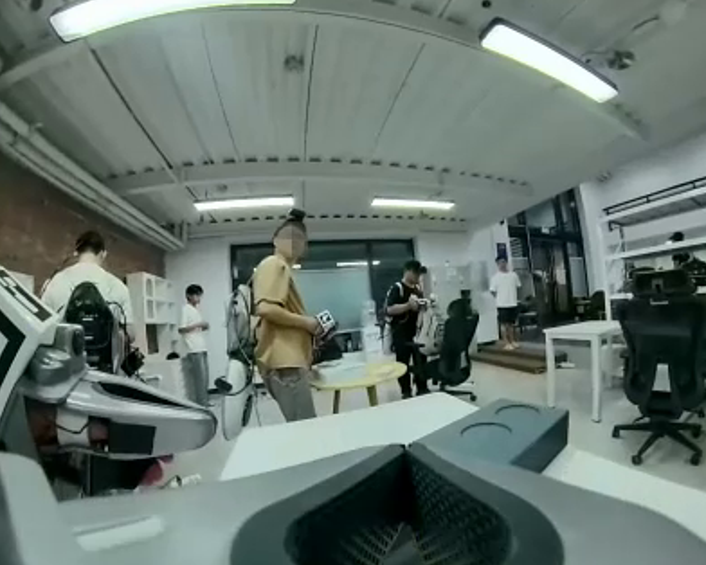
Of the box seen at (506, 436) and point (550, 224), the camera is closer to the box seen at (506, 436).
